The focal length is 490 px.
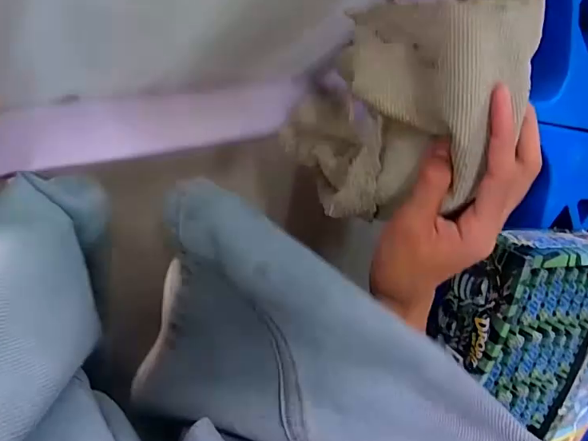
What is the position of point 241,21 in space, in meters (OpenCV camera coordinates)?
(-0.029, -0.119, 0.278)

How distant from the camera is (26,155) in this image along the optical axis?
0.834 ft

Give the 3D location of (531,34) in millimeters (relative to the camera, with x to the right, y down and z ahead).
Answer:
(120, -80, 206)

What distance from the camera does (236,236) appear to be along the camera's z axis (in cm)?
29.5

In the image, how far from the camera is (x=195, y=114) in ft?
1.12

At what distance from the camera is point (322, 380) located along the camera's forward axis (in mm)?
236

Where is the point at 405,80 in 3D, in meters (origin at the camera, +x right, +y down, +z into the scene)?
(0.059, -0.068, 0.239)

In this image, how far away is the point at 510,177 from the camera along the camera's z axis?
229mm

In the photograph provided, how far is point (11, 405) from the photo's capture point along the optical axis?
0.376ft

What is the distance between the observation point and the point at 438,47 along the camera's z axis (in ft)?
0.69

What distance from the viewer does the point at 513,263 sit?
35.4 centimetres

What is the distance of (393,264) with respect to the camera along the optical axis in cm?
26.8
